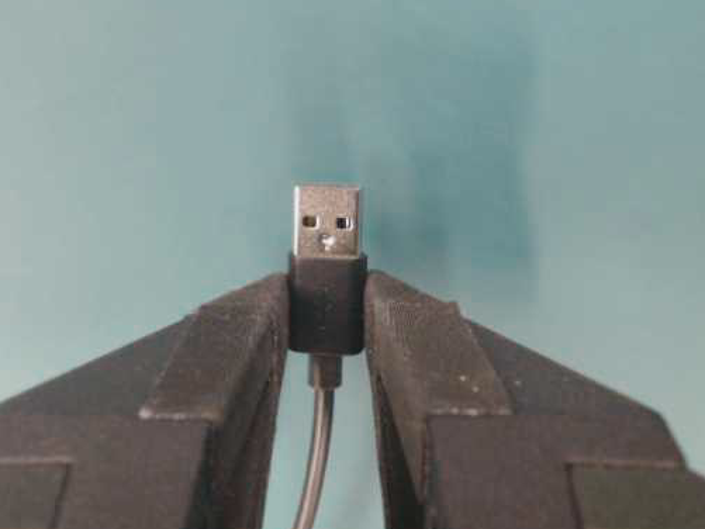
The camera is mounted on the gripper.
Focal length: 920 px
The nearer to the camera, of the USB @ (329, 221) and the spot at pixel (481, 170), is the USB @ (329, 221).
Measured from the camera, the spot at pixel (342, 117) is 18.3 cm away.
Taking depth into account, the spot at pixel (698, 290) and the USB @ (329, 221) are 8.4 cm apart.
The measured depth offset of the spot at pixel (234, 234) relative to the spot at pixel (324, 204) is 2.4 cm.
